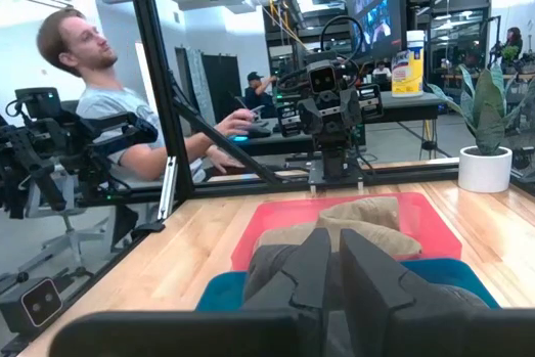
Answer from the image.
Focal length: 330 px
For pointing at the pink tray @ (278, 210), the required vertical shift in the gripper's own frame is down.
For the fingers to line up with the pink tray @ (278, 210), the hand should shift 0.05 m left.
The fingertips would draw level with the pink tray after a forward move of 0.40 m.
